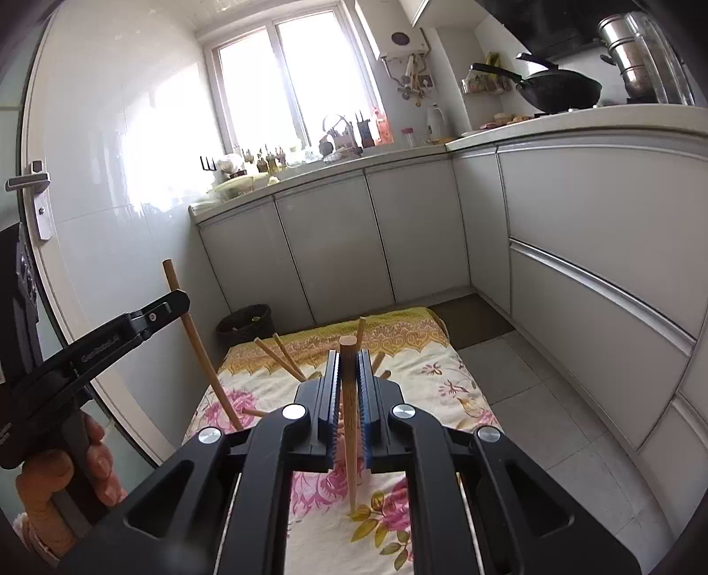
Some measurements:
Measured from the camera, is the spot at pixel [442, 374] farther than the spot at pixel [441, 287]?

No.

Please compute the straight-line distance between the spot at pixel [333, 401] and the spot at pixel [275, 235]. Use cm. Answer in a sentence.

The spot at pixel [275, 235] lies at a distance from the spot at pixel [333, 401] of about 115.6 cm.

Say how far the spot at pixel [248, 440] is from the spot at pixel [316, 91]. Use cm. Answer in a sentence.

A straight line from the spot at pixel [248, 440] to the spot at pixel [316, 91] would be 198.0 cm long.

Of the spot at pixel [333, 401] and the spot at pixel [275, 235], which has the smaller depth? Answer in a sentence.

Of the spot at pixel [333, 401] and the spot at pixel [275, 235], the shallower in depth is the spot at pixel [333, 401].

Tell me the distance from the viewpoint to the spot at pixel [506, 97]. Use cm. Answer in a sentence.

From the lens, the spot at pixel [506, 97] is about 103.3 cm away.

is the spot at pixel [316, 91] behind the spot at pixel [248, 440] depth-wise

Yes.

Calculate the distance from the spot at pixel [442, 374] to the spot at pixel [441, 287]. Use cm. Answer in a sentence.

The actual distance between the spot at pixel [442, 374] and the spot at pixel [441, 287] is close to 87.1 cm.

